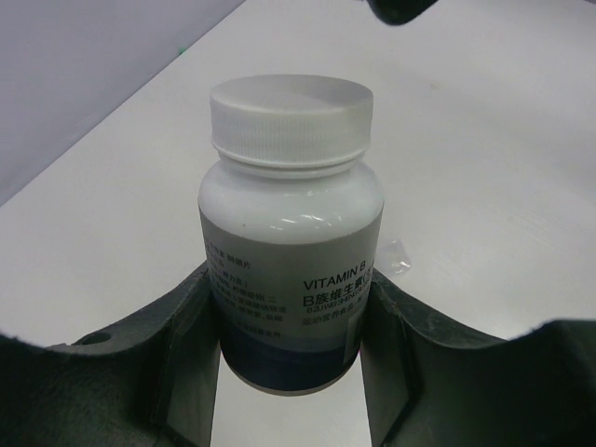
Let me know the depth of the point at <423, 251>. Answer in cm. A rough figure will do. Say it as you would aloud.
forty-three centimetres
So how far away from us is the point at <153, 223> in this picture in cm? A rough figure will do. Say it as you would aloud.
forty-nine centimetres
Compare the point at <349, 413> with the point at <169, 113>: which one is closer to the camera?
the point at <349, 413>
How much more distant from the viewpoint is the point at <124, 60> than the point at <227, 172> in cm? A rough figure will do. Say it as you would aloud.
forty-eight centimetres
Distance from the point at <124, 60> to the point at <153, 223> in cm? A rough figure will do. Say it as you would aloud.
twenty-eight centimetres
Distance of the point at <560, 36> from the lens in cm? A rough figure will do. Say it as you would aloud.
fifty-two centimetres
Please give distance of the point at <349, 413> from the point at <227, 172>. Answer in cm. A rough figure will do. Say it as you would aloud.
thirty-six centimetres
